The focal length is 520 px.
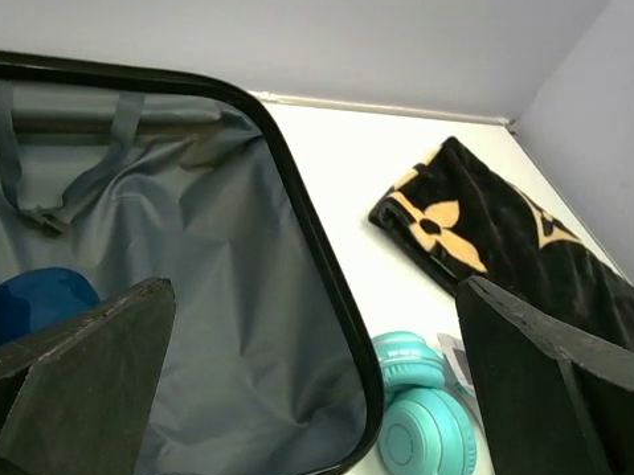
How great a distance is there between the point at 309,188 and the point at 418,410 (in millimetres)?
330

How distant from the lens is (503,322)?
0.11 m

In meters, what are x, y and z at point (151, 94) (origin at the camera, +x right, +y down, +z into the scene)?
(-0.166, -0.144, 0.520)

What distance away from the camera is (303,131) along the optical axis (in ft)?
2.46

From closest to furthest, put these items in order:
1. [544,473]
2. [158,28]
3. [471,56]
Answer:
[544,473], [158,28], [471,56]

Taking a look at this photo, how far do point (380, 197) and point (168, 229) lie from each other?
305mm

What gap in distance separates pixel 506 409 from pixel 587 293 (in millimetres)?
656

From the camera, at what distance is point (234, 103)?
549mm

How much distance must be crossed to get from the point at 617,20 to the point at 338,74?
0.49 meters

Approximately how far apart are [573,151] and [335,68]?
48.2 centimetres

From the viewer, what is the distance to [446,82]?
34.88 inches

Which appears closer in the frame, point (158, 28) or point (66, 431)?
point (66, 431)

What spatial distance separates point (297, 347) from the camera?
1.487ft

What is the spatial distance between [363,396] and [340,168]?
0.40 meters

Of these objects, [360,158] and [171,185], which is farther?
[360,158]

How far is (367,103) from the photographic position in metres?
0.86

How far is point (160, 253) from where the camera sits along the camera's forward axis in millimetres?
500

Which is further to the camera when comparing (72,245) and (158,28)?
(158,28)

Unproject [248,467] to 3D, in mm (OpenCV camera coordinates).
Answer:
(-51, 172, 393)

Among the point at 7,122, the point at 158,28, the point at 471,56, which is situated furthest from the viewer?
the point at 471,56

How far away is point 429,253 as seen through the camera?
62.1 centimetres

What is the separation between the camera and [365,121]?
83.0 cm

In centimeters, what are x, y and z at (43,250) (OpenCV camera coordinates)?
(-24.4, 1.2, 46.8)
